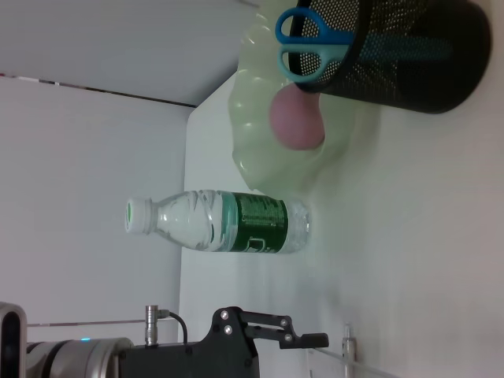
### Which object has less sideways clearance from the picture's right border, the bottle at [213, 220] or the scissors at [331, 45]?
The scissors.

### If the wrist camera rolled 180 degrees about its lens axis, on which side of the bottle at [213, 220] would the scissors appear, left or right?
Left.

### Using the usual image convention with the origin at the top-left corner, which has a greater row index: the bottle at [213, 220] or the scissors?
The bottle.

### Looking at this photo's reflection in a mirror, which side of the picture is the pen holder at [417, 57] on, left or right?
Left.

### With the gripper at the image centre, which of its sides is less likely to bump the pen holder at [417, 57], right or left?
Left.

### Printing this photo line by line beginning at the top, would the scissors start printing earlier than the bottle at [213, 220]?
Yes.

